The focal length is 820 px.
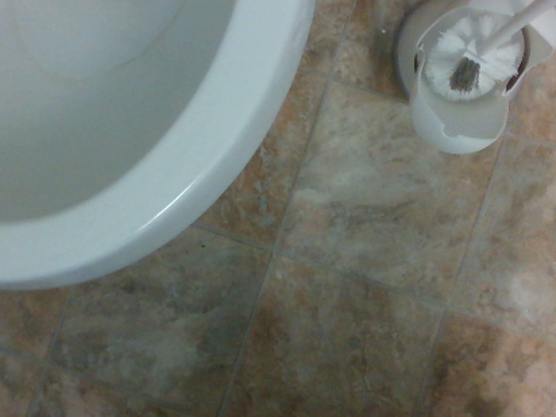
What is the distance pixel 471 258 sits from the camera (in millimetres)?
887

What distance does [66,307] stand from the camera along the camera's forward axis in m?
0.88

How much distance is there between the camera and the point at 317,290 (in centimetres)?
88.6

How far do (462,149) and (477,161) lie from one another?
6.18 inches

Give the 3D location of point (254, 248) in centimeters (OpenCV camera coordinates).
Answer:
(-2.5, 4.4, 88.4)

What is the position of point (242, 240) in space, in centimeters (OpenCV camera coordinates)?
(-3.9, 3.5, 88.3)

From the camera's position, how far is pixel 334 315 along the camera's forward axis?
0.89m

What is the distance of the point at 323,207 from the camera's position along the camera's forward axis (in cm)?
88.4

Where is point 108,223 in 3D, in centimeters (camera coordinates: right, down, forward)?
(-10.5, 0.9, 50.4)

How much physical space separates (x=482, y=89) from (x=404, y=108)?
4.96 inches

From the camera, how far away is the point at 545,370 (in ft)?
2.92

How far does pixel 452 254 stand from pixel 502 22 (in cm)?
25.9

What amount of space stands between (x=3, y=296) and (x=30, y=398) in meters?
0.12

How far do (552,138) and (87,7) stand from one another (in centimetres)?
50.0

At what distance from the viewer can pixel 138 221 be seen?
0.50m

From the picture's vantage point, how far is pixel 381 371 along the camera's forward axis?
889 millimetres

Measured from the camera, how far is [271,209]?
34.78 inches

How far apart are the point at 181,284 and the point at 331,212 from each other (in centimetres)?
17.9
